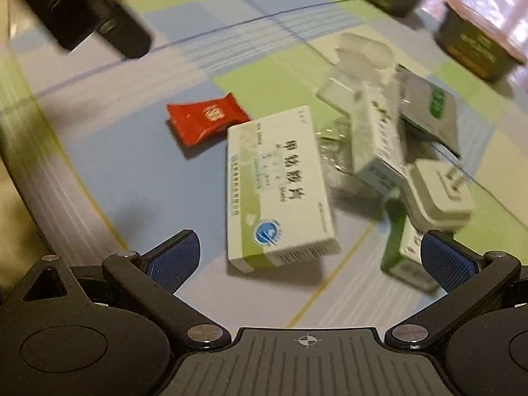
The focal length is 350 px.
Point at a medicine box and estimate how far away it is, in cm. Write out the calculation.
Location: (275, 190)
Opposite edges: (226, 200), (325, 179)
Apparent span = √((325 − 226)² + (200 − 179)²) = 101 px
Real span ≈ 7.2 cm
Depth = focal length × real span / apparent span = 350 × 7.2 / 101 = 25.0 cm
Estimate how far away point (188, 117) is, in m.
0.284
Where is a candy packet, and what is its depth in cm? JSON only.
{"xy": [206, 118], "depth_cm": 28.9}
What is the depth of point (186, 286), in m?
0.210
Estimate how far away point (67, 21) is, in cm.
9.8
